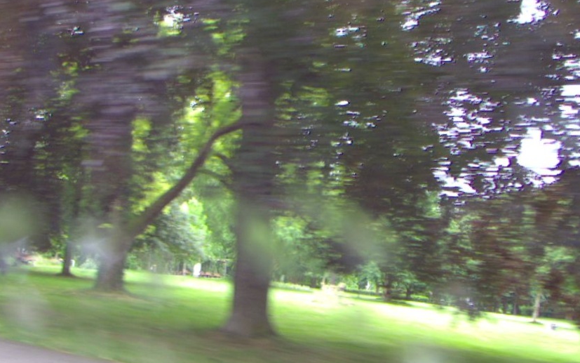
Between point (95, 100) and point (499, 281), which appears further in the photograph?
point (499, 281)

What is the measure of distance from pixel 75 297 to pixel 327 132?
596 inches

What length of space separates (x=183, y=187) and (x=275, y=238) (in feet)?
32.1

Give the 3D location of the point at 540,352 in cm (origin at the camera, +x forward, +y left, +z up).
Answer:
(2101, -717, -483)

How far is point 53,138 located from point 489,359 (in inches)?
429

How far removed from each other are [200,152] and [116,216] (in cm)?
372

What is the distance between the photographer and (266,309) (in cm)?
1228

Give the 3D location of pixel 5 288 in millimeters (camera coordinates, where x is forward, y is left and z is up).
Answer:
(20219, 8789, -3122)

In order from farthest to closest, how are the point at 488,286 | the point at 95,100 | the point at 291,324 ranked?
the point at 291,324, the point at 488,286, the point at 95,100

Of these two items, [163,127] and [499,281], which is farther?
[499,281]

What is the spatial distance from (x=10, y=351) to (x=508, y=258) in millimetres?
14163

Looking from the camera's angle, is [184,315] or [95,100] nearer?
[95,100]

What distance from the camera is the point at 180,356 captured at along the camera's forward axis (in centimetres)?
976

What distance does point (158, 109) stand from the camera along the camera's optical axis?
238 inches

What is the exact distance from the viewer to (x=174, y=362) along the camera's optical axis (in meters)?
9.06

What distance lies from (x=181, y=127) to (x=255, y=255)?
16.7ft

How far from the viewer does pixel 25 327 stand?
1078 cm

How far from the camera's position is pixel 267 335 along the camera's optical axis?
12.0m

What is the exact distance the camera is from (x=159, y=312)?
63.3 feet

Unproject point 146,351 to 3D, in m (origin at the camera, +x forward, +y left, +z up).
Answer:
(9.74, 2.08, -2.37)

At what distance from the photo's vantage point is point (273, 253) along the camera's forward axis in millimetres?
12528

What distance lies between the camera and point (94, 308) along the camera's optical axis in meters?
17.9

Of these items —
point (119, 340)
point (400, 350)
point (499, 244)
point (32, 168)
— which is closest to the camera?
point (119, 340)
